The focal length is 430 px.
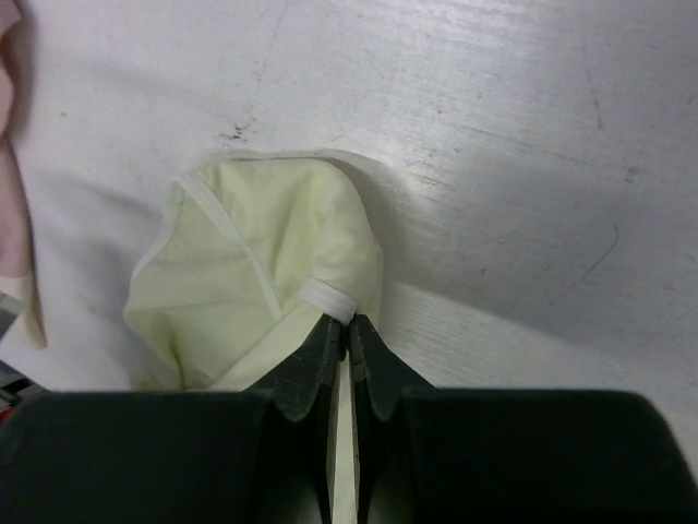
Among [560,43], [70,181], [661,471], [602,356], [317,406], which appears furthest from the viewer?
[70,181]

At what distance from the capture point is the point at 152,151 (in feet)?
0.643

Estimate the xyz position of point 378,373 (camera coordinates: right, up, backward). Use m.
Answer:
(0.007, -0.023, -0.089)

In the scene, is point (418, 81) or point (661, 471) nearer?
point (661, 471)

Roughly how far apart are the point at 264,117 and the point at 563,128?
10.3 centimetres

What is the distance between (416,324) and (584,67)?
0.104 meters

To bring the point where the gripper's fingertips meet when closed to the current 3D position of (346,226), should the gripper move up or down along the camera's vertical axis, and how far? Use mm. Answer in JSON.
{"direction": "up", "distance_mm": 31}

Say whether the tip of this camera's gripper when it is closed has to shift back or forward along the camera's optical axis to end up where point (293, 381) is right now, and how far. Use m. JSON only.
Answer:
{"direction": "back", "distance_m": 0.064}

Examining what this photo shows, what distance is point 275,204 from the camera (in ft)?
0.527

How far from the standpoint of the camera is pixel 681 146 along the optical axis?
11.2 cm

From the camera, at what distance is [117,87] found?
18.8 cm

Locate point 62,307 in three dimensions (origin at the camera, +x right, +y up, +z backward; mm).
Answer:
(-201, -33, -300)

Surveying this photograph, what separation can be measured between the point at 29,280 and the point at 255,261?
0.218 m

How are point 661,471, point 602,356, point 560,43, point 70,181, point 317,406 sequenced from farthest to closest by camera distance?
point 70,181 > point 602,356 > point 560,43 > point 317,406 > point 661,471

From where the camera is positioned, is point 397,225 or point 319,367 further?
point 397,225

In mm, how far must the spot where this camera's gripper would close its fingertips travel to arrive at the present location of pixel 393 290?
31

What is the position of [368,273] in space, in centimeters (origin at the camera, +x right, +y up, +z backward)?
(0.8, -0.5, -15.7)

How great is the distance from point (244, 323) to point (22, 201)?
174mm

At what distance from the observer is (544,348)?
153 mm

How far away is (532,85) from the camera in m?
0.120

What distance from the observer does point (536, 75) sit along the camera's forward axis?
0.119 metres

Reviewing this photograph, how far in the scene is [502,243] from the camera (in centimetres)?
14.4

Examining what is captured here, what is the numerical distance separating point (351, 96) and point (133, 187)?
0.422 feet

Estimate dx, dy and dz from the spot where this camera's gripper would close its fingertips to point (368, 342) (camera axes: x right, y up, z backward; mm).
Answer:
(8, -2, 39)

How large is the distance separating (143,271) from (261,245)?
0.077 metres

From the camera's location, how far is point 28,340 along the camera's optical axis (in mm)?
330

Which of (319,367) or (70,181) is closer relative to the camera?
(319,367)
